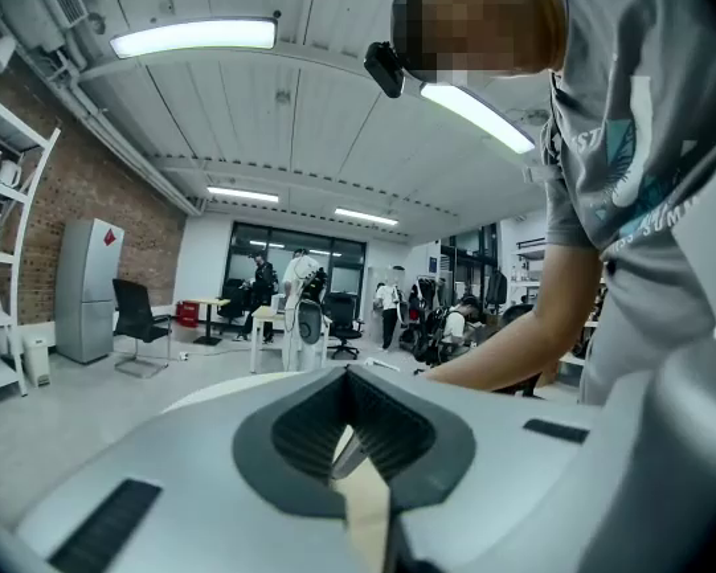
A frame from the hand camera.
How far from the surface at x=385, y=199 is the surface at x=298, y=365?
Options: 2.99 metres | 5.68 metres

2.99 metres

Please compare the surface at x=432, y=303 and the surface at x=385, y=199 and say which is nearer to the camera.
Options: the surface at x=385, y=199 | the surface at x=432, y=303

the surface at x=385, y=199

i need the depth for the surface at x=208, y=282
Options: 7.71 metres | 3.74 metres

3.74 metres

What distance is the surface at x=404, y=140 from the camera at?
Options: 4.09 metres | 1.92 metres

1.92 metres

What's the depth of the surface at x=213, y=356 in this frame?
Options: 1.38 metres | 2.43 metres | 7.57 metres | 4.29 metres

2.43 metres

